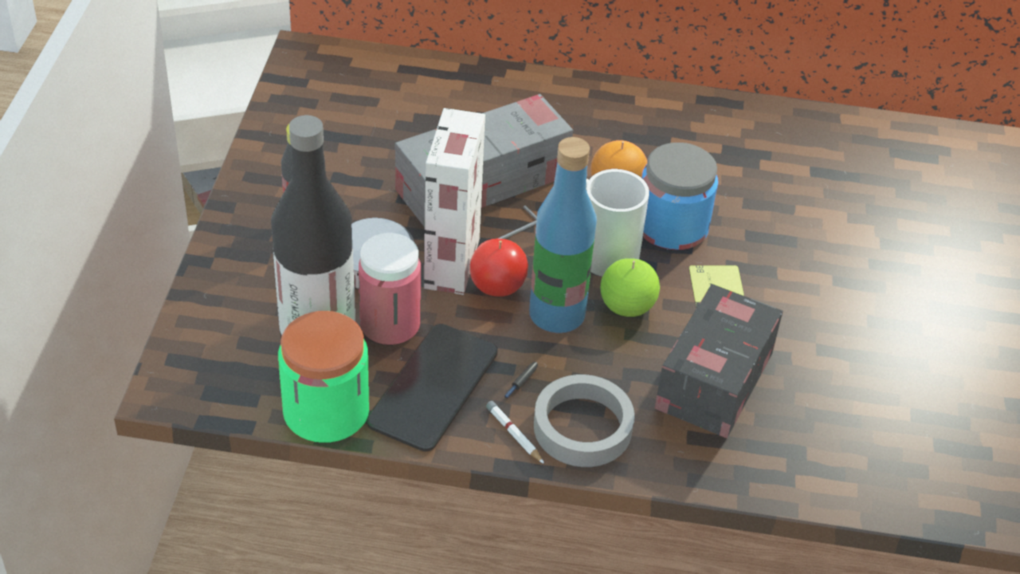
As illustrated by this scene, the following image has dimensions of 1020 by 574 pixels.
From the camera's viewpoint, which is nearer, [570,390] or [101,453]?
[570,390]

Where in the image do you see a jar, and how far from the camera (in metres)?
[679,195], 1.691 metres

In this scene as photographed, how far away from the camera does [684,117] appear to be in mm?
1915

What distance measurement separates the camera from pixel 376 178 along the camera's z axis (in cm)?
181.1

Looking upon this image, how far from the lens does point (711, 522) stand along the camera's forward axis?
4.999ft

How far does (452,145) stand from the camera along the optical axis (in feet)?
5.20

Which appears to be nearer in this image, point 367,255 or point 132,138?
point 367,255

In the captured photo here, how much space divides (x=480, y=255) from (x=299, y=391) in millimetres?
275

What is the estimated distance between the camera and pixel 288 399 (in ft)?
4.96

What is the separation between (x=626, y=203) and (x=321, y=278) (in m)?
0.39

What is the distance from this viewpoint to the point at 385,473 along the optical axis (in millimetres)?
1547

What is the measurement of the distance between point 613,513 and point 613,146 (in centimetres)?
85.2

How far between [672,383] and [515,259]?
224mm

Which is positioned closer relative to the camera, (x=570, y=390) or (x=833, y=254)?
(x=570, y=390)

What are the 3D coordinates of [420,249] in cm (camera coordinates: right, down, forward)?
(-9.9, -4.1, 173.3)

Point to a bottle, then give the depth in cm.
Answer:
[311,233], 145.9 cm

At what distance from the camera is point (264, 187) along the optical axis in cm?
179.1

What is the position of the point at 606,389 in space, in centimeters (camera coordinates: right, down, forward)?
(9.6, 10.2, 157.4)

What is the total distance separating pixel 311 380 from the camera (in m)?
1.47
